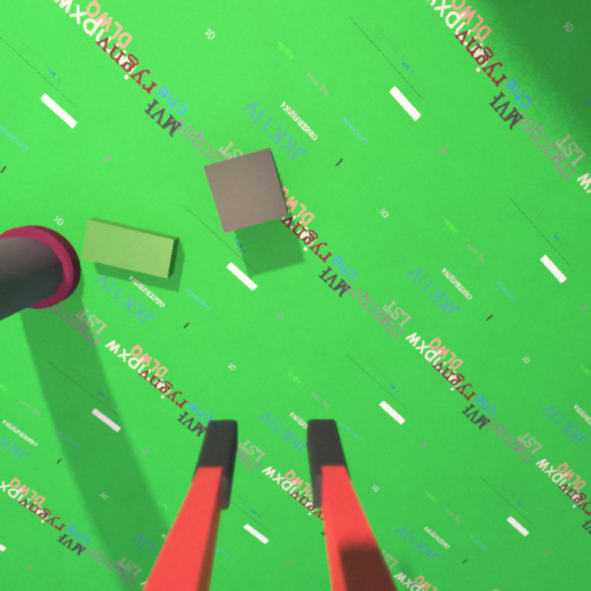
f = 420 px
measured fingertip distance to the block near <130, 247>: 373 mm.
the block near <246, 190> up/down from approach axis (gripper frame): 60 mm up.
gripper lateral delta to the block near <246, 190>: 25 mm to the left.
